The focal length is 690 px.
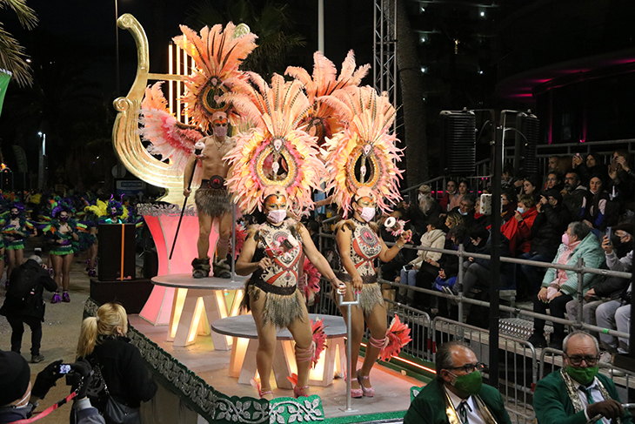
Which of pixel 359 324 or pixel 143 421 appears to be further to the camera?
pixel 143 421

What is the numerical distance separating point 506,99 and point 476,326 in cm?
998

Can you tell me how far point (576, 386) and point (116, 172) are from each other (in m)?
23.4

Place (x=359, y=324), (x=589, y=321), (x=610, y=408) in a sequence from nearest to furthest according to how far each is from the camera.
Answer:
(x=610, y=408) → (x=359, y=324) → (x=589, y=321)

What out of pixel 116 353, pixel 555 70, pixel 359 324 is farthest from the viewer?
pixel 555 70

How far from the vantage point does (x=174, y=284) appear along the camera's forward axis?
7.16 meters

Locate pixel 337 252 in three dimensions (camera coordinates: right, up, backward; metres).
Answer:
(0.16, -0.32, -5.50)

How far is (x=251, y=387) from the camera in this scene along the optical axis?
5594 millimetres

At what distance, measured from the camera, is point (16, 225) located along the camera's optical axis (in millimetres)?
13562

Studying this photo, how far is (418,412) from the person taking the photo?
338 centimetres

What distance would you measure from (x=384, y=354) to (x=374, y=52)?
24.2ft

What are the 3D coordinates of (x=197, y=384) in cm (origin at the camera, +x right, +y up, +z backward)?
(-93, -133, -535)

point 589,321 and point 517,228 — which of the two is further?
point 517,228

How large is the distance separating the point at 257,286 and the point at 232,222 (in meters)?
2.46

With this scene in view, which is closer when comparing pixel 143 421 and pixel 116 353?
pixel 116 353

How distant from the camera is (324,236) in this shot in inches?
372

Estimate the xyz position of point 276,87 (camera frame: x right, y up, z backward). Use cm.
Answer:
(-33, 98, -548)

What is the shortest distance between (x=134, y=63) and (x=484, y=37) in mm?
24992

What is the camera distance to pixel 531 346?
5781 millimetres

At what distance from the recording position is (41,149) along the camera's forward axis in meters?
35.7

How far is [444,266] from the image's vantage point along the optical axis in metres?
8.05

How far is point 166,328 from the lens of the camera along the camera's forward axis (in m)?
8.13

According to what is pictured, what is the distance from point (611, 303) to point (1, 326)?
9312mm
